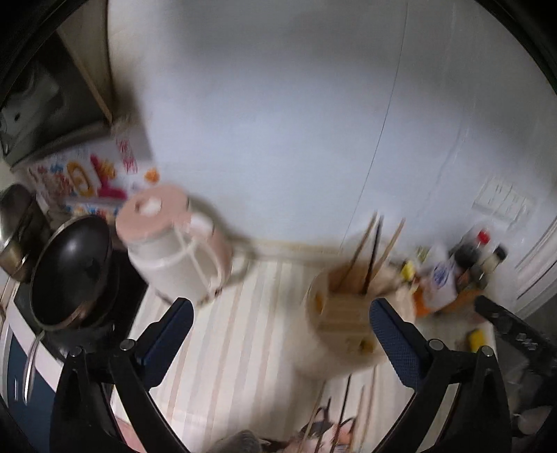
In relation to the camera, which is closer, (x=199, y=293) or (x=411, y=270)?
(x=411, y=270)

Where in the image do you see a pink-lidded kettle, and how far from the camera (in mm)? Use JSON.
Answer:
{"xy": [174, 251], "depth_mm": 284}

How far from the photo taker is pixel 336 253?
473 millimetres

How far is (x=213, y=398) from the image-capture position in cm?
29.0

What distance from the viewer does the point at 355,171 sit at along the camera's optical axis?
0.317m

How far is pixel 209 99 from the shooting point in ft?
0.822

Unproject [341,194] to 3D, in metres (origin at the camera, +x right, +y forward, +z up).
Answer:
(0.106, 0.357, 0.074)

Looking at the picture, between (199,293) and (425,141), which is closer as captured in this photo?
(425,141)

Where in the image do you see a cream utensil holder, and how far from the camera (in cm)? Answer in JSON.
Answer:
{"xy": [343, 314], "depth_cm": 21.8}

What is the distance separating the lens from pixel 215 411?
0.893 ft

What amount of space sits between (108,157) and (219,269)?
1.196 ft

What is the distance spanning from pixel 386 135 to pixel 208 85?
10.52 inches

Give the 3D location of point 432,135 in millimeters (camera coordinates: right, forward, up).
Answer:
(232, 237, 154)

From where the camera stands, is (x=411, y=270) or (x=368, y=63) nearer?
(x=368, y=63)

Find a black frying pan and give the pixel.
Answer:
(70, 272)

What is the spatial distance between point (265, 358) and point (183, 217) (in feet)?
0.940

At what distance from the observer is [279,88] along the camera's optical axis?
0.235 metres

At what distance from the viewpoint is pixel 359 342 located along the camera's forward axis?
0.198m

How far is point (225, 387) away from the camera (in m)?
0.308

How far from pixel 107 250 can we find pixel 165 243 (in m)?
0.188
